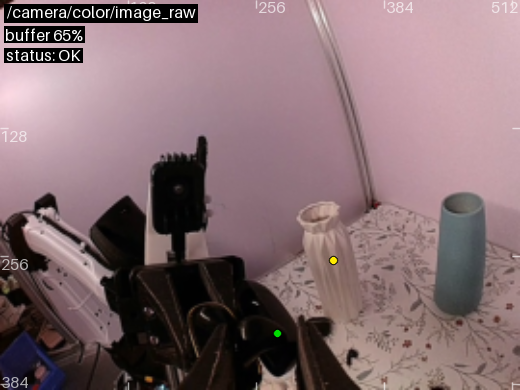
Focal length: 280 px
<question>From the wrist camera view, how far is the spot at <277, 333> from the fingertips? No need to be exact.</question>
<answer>7 millimeters</answer>
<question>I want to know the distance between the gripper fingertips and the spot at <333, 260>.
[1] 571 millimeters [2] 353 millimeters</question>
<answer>2</answer>
